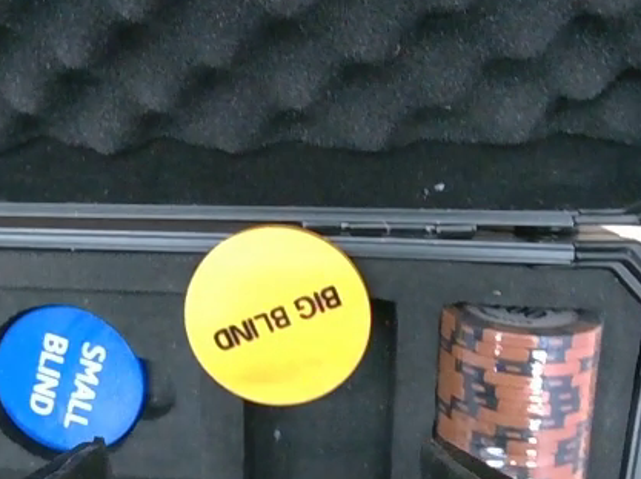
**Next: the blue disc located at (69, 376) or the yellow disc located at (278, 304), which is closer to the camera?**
the yellow disc

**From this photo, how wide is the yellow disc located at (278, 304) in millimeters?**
47 millimeters

